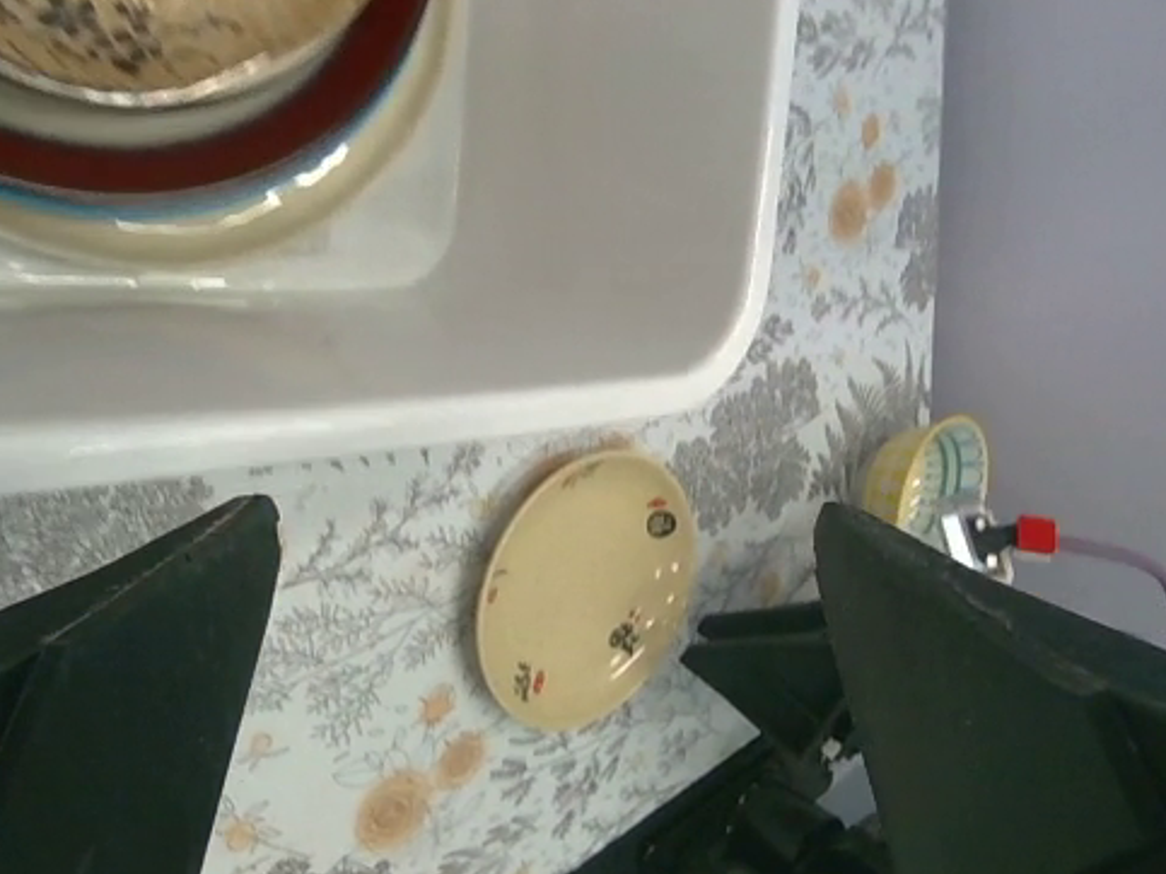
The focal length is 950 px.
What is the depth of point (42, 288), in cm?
29.3
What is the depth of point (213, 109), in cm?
26.5
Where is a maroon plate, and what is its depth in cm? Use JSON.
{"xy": [356, 73], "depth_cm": 28.4}
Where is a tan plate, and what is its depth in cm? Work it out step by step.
Pixel: (585, 592)
Edge pixels: (512, 716), (661, 467)
Size in pixels = √((661 - 512)² + (716 - 467)²) = 290 px
Actual size ≈ 15.1 cm
Distance from the camera = focal length · actual size / size in pixels = 950 · 15.1 / 290 = 49.5 cm
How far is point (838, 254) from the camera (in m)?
0.61
